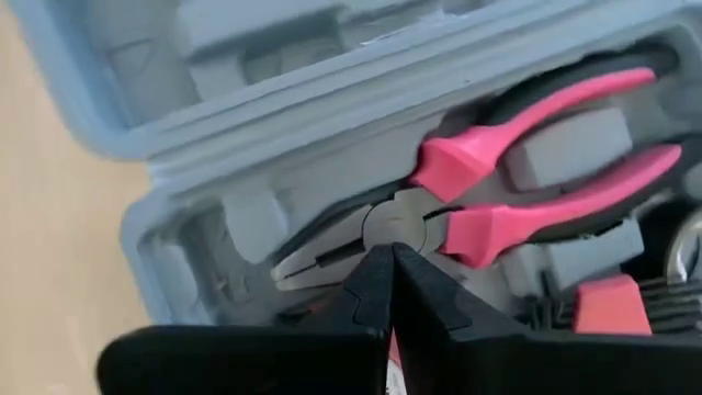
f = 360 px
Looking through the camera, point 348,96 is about 108 millimeters away.
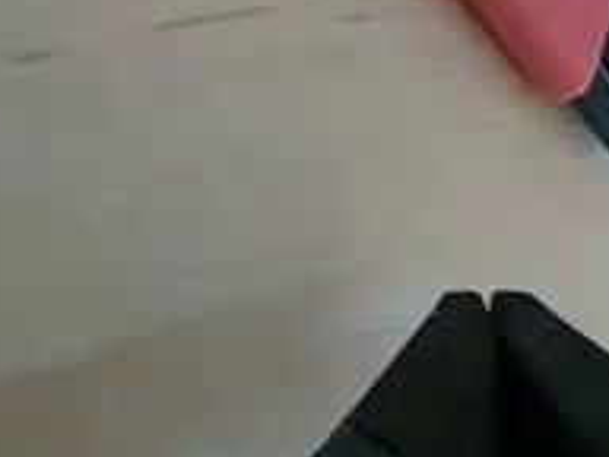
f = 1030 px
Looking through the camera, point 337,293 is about 98 millimeters away.
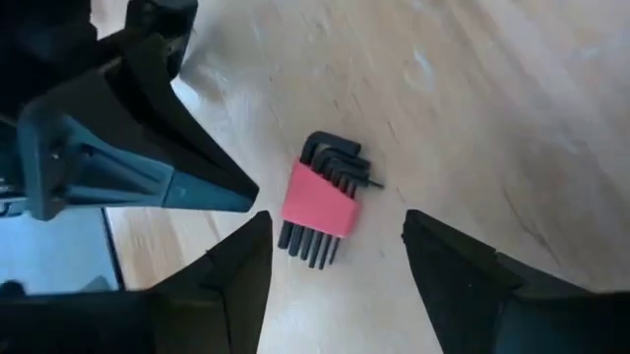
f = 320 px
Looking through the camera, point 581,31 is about 89 millimeters away.
